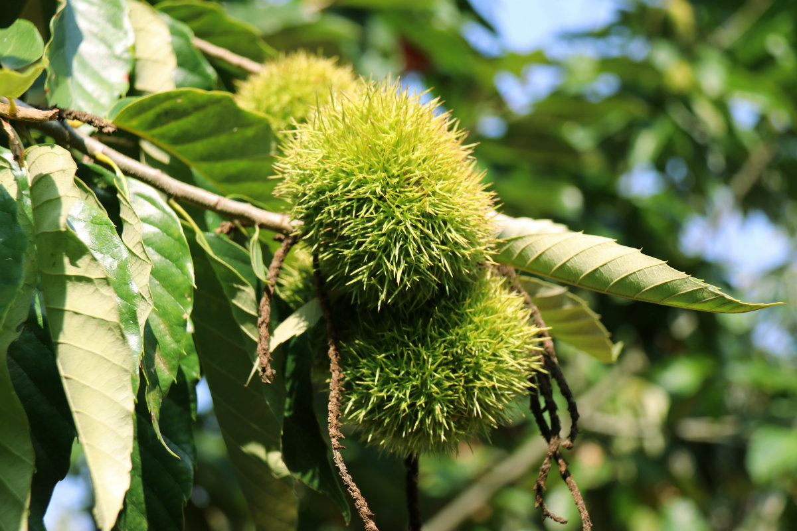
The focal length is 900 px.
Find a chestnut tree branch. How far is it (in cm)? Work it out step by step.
Pixel: (155, 174)
Opposite edges: (0, 103), (291, 231)
Span in the image = √((291 − 0)² + (231 − 103)²) = 318 px
Physical span ≈ 10.6 cm
Depth = focal length × physical span ÷ span in the image = 900 × 10.6 ÷ 318 = 30.0 cm
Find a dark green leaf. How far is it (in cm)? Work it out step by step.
Pixel: (163, 291)
Opposite edges: (156, 191), (156, 427)
Span in the image = 427 − 191 = 236 px
Physical span ≈ 7.3 cm
Depth = focal length × physical span ÷ span in the image = 900 × 7.3 ÷ 236 = 27.8 cm
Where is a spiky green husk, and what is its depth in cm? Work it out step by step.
Pixel: (386, 196)
Opposite edges: (329, 104), (447, 291)
Span in the image = √((447 − 329)² + (291 − 104)²) = 221 px
Physical span ≈ 6.9 cm
Depth = focal length × physical span ÷ span in the image = 900 × 6.9 ÷ 221 = 28.1 cm
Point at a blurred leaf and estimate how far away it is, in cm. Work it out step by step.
Pixel: (608, 268)
Opposite edges: (498, 237), (773, 304)
Span in the image = √((773 − 498)² + (304 − 237)²) = 283 px
Physical span ≈ 8.9 cm
Depth = focal length × physical span ÷ span in the image = 900 × 8.9 ÷ 283 = 28.3 cm
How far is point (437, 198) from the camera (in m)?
0.278
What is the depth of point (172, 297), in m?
0.275
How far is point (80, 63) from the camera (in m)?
0.318
